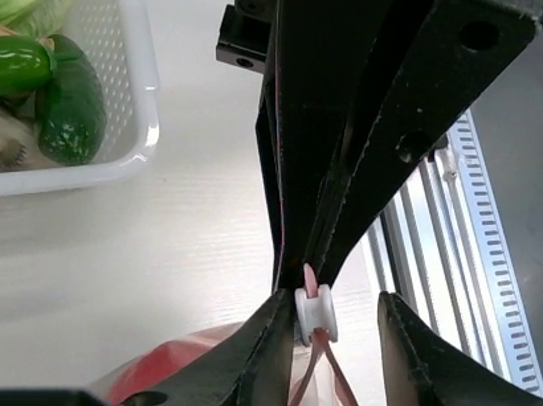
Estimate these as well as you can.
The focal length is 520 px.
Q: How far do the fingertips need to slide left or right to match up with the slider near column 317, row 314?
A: 0.6 cm to the left
